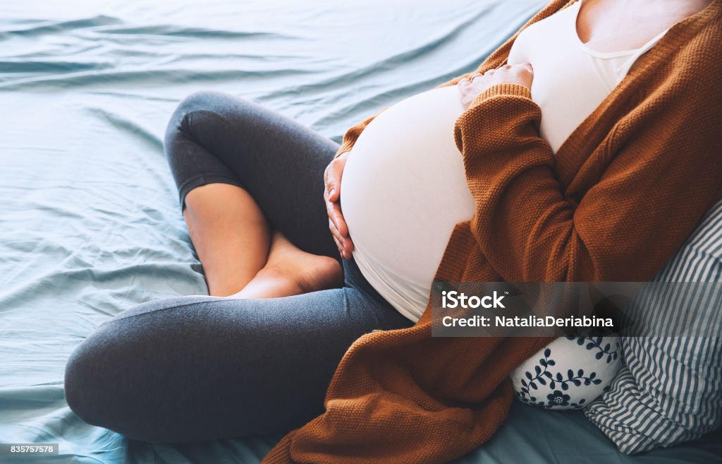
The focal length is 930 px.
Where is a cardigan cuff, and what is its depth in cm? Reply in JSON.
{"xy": [502, 92], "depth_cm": 137.8}
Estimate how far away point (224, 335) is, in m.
1.334
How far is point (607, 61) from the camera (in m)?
1.320
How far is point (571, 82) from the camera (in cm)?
133.3
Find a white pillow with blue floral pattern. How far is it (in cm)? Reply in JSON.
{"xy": [567, 371], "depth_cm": 131.5}
